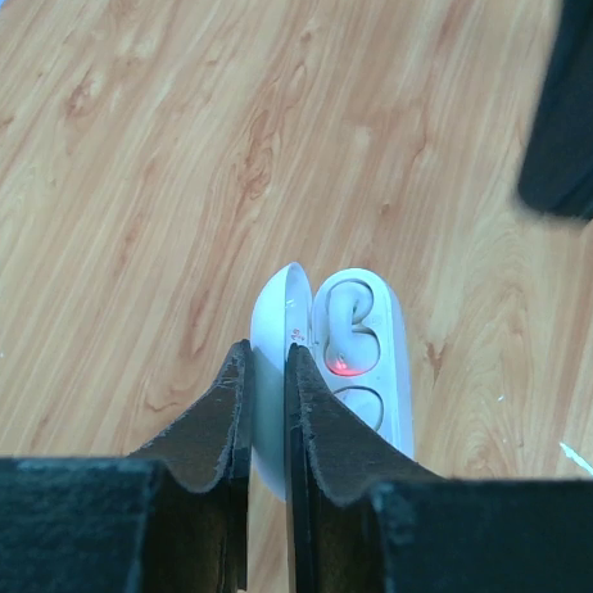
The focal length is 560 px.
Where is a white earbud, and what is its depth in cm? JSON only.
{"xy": [353, 351], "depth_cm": 15.2}
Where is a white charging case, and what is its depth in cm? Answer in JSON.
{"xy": [289, 321], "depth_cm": 14.6}
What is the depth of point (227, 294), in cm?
39.3
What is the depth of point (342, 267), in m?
0.384
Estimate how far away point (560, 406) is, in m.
0.323
